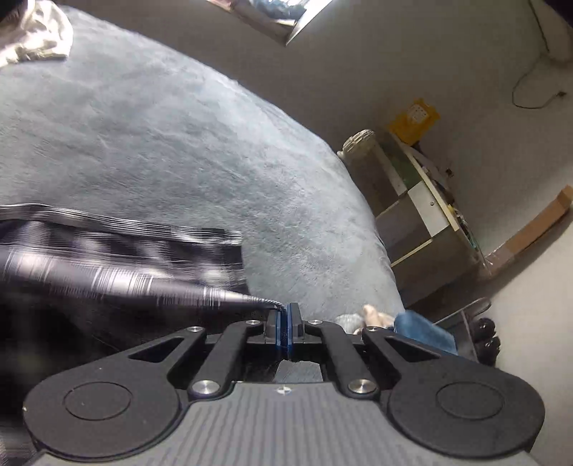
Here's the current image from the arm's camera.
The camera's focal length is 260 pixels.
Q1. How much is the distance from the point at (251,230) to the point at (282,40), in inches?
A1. Approx. 49.1 inches.

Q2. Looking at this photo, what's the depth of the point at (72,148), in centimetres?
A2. Approx. 20.6 centimetres.

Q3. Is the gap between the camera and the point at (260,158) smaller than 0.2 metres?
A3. No.

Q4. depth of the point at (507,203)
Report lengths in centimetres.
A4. Approx. 103.4 centimetres.

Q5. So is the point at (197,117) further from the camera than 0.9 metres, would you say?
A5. No.

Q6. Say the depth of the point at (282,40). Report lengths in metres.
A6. Approx. 1.058 metres.

